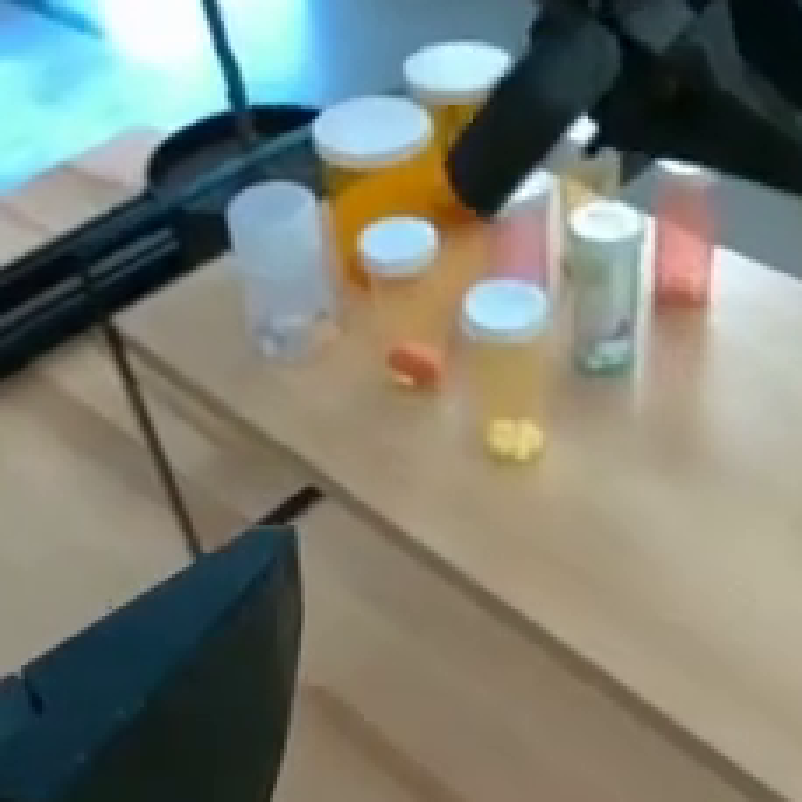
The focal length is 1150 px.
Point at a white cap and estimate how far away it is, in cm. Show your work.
Location: (372, 131)
Opposite edges: (317, 141), (428, 122)
Apparent span = √((428 − 317)² + (141 − 122)²) = 113 px
Physical span ≈ 4.2 cm
Distance = focal length × physical span / apparent span = 1150 × 4.2 / 113 = 42.7 cm
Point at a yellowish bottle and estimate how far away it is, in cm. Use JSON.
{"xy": [506, 306], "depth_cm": 35.1}
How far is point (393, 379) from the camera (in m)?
0.417
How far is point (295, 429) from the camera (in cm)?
40.3
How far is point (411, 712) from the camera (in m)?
0.481
